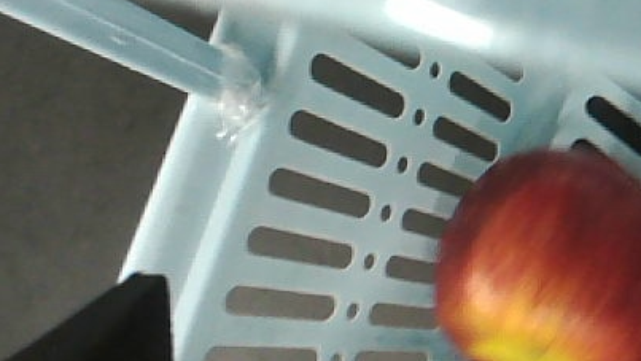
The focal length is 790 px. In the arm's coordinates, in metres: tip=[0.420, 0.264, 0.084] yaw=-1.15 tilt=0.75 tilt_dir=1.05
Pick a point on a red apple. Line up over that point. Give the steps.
Red apple: at (562, 267)
Spot straight below the gripper: (628, 343)
Gap right in the picture ≈ -0.016 m
Gap up in the picture ≈ 0.020 m
Picture right, in the arm's axes = (cos(yaw), sin(yaw)) = (cos(-1.15), sin(-1.15)) = (0.408, -0.913)
Picture up, in the arm's axes = (-sin(yaw), cos(yaw)) = (0.913, 0.408)
Move = gap right × picture right + gap up × picture up = -0.016 × (0.408, -0.913) + 0.020 × (0.913, 0.408) = (0.012, 0.023) m
Goal = tip + move = (0.420, 0.264) + (0.012, 0.023) = (0.432, 0.287) m
Length of the move = √(0.012² + 0.023²) = 0.026 m
Lined up already (within 0.02 m)? 0.026 ≥ 0.02, so no
